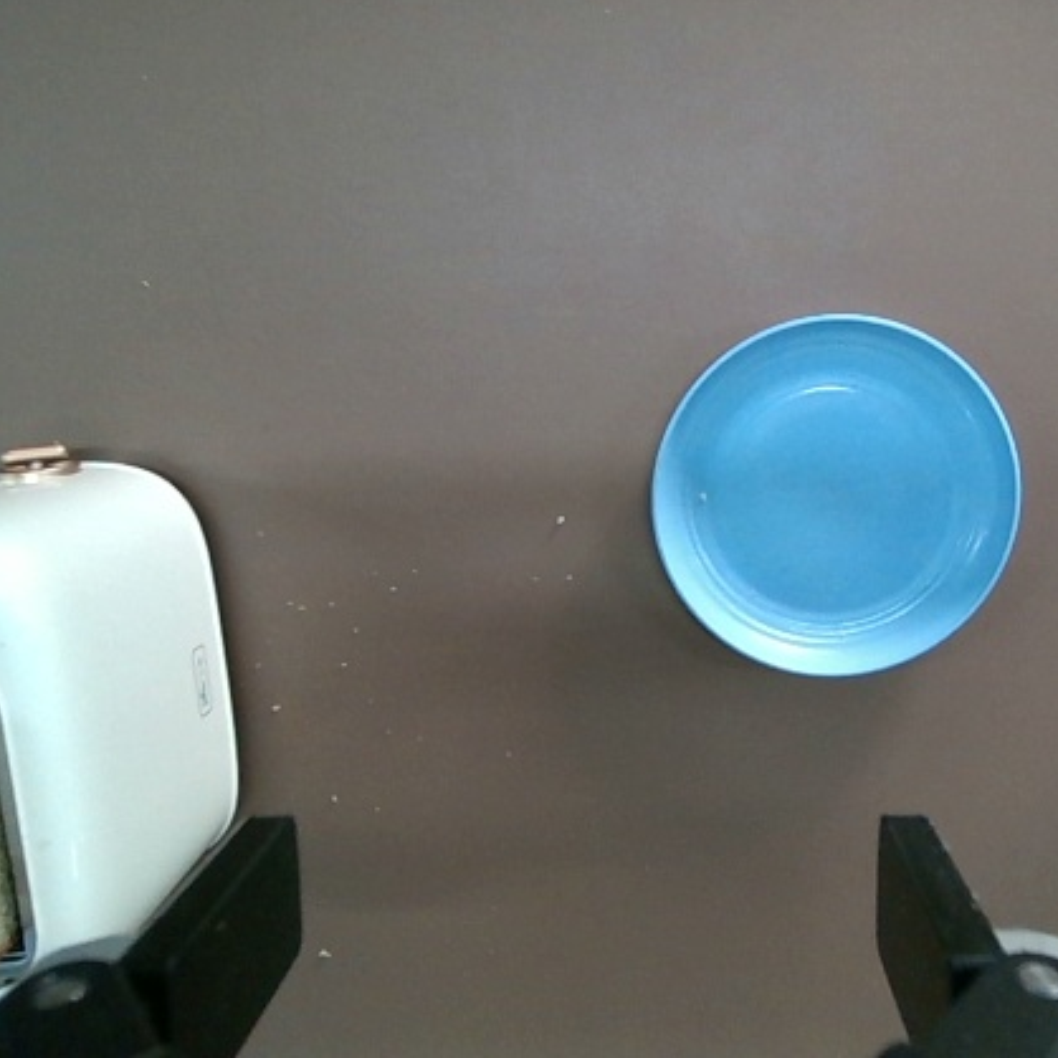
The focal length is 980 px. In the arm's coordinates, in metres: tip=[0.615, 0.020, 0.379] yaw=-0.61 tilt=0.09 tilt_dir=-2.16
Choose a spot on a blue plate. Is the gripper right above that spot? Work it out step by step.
Blue plate: pixel (841, 492)
Going straight down, the gripper lands at: (633, 449)
Gap right in the picture: about 0.113 m
Gap up in the picture: about -0.024 m
Picture right, in the arm's axes = (cos(yaw), sin(yaw)) = (cos(-0.61), sin(-0.61)) = (0.820, -0.573)
Picture up, in the arm's axes = (-sin(yaw), cos(yaw)) = (0.573, 0.820)
Move = gap right * picture right + gap up * picture up = 0.113 * (0.820, -0.573) + (-0.024) * (0.573, 0.820) = (0.079, -0.084) m
New position = tip + move = (0.615, 0.020) + (0.079, -0.084) = (0.694, -0.064) m
Length of the move = sqrt(0.079^2 + (-0.084)^2) = 0.115 m
Lined up (within 0.02 m)? 0.115 >= 0.02, so no
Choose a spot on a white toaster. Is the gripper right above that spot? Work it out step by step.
White toaster: pixel (77, 682)
Going straight down, the gripper lands at: (633, 449)
Gap right in the picture: about -0.233 m
Gap up in the picture: about -0.069 m
Picture right, in the arm's axes = (cos(yaw), sin(yaw)) = (cos(-0.61), sin(-0.61)) = (0.820, -0.573)
Picture up, in the arm's axes = (-sin(yaw), cos(yaw)) = (0.573, 0.820)
Move = gap right * picture right + gap up * picture up = -0.233 * (0.820, -0.573) + (-0.069) * (0.573, 0.820) = (-0.231, 0.077) m
New position = tip + move = (0.615, 0.020) + (-0.231, 0.077) = (0.384, 0.097) m
Length of the move = sqrt((-0.231)^2 + 0.077^2) = 0.243 m
Lined up (within 0.02 m)? 0.243 >= 0.02, so no
